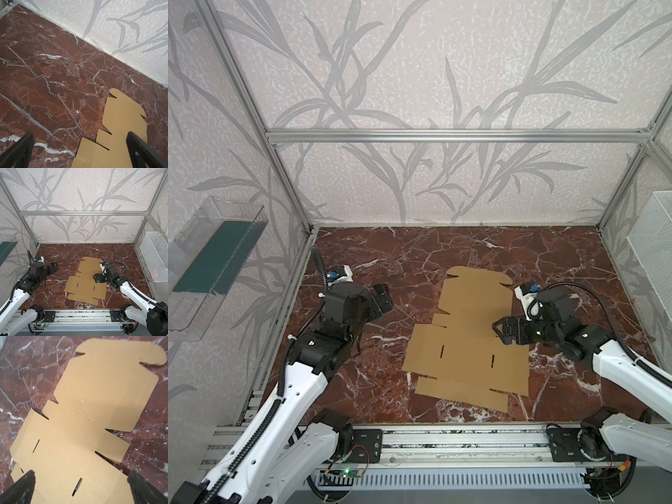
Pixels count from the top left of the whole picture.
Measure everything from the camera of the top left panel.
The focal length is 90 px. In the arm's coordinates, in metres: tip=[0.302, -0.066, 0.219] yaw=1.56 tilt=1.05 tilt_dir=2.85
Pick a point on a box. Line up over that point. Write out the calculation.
Box: pixel (123, 120)
Going straight down, the gripper lands at: (47, 139)
Error right in the picture: about 0.300 m
Error up in the picture: about 0.062 m
Picture right, in the arm's axes = (cos(yaw), sin(yaw)) = (cos(1.56), sin(1.56)) = (0.011, 1.000)
Picture up, in the arm's axes = (-sin(yaw), cos(yaw)) = (-1.000, 0.011)
Move = error right * picture right + error up * picture up = 0.300 * (0.011, 1.000) + 0.062 * (-1.000, 0.011) = (-0.059, 0.301) m
Target = tip + move = (0.302, -0.066) + (-0.059, 0.301) = (0.243, 0.235) m
Length of the move = sqrt((-0.059)^2 + 0.301^2) = 0.307 m
Lined up before the move (within 0.02 m)? 0.307 >= 0.02, so no
